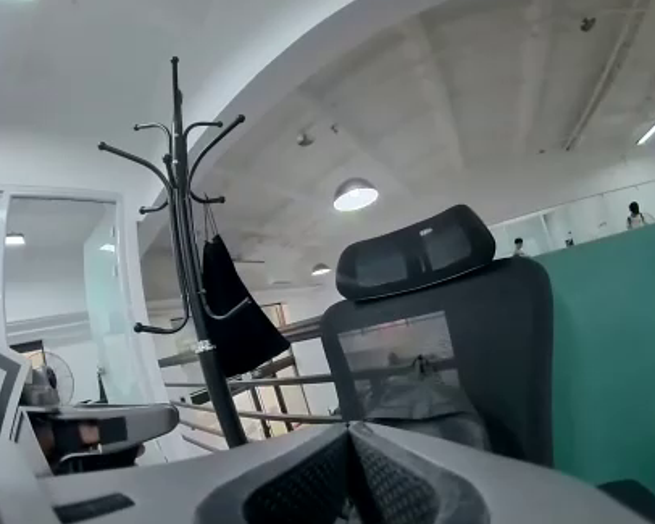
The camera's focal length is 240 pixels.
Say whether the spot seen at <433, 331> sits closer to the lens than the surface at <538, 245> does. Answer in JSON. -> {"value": true}
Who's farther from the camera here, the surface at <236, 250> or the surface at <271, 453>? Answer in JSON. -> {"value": "surface at <236, 250>"}
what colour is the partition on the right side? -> it's green.
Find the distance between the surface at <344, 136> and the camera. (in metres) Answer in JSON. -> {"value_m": 3.31}
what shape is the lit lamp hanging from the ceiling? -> a rounded dome
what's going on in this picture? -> it's a tilted, low view of an office-like room with a mesh chair with a headrest, a rack with something dark hanging on it, railings and hanging lamps.
